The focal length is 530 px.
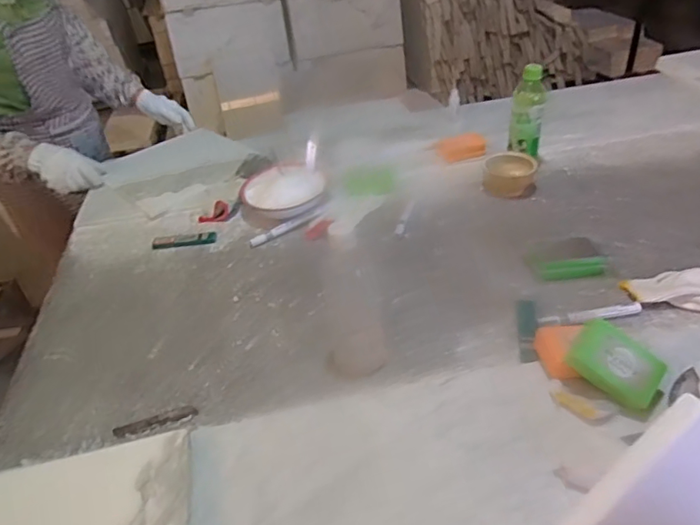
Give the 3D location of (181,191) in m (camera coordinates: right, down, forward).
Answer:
(-0.338, -0.143, 1.073)

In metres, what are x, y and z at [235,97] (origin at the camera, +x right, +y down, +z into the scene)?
(-0.594, -0.857, 2.768)

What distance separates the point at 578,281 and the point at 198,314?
56.3cm

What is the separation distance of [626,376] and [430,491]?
0.810ft

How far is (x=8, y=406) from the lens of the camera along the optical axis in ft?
2.218

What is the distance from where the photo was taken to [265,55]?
2.757 metres

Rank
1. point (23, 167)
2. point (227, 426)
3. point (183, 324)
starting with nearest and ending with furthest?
1. point (227, 426)
2. point (183, 324)
3. point (23, 167)

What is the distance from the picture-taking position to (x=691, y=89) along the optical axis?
4.095ft

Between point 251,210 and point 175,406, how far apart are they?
42.8 centimetres

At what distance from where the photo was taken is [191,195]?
3.486ft

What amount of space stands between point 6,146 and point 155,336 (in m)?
0.608

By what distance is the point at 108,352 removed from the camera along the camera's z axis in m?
0.749

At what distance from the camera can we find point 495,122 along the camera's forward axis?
1240 mm

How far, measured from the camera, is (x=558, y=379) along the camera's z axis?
61.7 cm

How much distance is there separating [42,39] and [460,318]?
1.069 metres

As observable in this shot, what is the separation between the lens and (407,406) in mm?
626

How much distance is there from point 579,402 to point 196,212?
74.6cm

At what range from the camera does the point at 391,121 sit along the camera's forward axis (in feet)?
3.936

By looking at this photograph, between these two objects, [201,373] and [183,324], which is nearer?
[201,373]

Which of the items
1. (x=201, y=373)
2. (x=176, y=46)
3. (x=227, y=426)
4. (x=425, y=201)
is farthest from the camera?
(x=176, y=46)

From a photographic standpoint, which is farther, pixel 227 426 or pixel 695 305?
pixel 695 305

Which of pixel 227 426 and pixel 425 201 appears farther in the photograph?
pixel 425 201

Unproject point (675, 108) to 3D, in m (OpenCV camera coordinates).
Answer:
(0.742, -0.351, 1.214)
